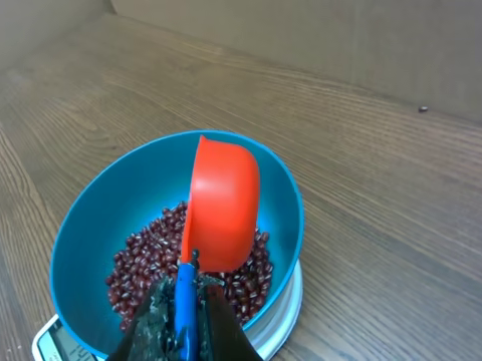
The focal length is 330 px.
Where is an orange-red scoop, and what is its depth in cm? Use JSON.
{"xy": [225, 178], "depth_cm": 14.1}
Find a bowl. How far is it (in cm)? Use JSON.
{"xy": [141, 186], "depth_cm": 28.0}
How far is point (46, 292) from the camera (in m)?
0.33
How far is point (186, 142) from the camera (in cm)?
26.4
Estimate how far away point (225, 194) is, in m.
0.14
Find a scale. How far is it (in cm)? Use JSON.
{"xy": [55, 342], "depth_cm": 27.2}
